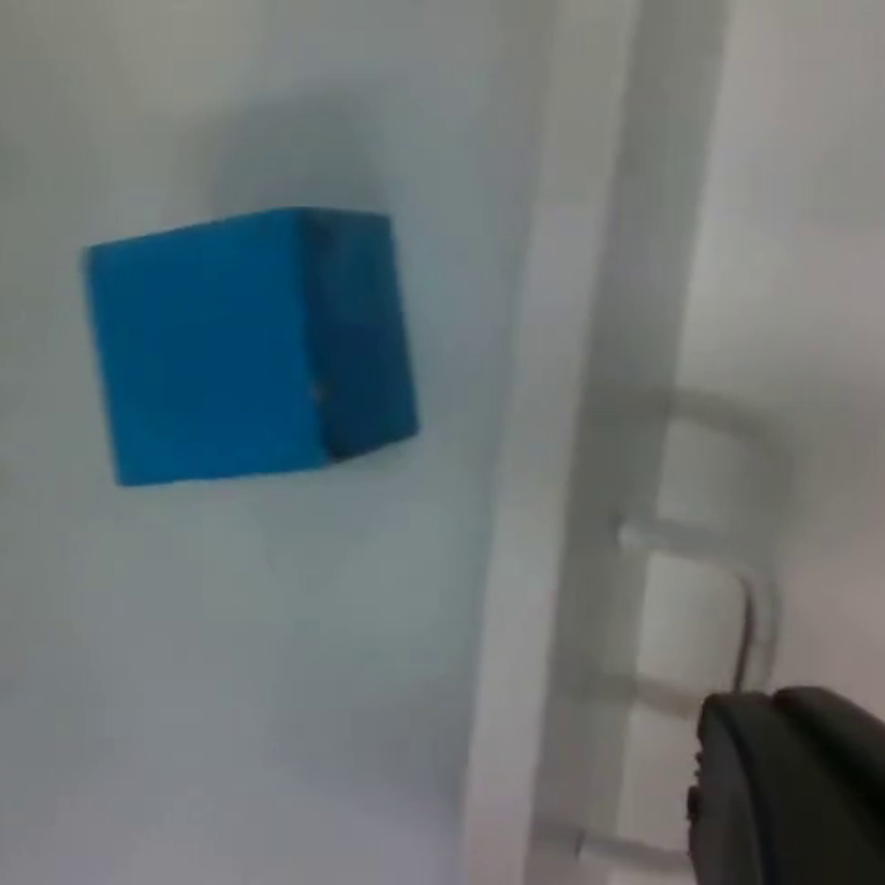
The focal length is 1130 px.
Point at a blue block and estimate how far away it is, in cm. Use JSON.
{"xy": [249, 340], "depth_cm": 22.2}
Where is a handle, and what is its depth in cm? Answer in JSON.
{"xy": [762, 618], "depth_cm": 22.4}
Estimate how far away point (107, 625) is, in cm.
32.0
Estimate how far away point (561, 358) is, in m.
0.183
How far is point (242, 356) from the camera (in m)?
0.224
